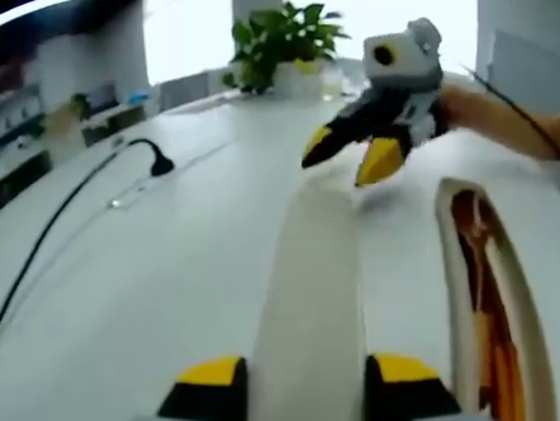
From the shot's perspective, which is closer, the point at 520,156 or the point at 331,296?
the point at 331,296

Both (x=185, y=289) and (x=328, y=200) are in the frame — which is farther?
(x=328, y=200)

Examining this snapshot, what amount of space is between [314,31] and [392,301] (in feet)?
2.866

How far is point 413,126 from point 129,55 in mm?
4684

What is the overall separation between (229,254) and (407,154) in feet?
0.547

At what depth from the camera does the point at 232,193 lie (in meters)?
0.273

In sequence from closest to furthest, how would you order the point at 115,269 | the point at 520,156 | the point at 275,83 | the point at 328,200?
the point at 115,269
the point at 328,200
the point at 520,156
the point at 275,83

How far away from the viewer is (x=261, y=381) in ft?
0.333

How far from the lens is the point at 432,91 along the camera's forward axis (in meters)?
0.213

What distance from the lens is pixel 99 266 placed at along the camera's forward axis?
19.0 centimetres

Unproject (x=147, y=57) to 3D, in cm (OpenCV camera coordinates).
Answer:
(-203.1, -233.7, 314.5)

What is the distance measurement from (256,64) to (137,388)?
0.891m

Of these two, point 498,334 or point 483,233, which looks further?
point 483,233

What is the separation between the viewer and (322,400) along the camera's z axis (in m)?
0.092

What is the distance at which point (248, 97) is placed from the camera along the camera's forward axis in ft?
3.277

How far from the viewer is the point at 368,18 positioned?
1.837 meters

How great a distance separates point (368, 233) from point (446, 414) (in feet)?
0.507

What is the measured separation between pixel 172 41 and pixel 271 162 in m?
3.690

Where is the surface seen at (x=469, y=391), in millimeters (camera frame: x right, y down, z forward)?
(86, 81, 77)

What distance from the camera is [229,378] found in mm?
85

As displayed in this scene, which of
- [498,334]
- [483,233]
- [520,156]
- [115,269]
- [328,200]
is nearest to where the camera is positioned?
[498,334]

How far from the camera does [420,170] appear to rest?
0.969ft

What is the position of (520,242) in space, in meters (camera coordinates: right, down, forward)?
(0.217, 0.022, 0.166)
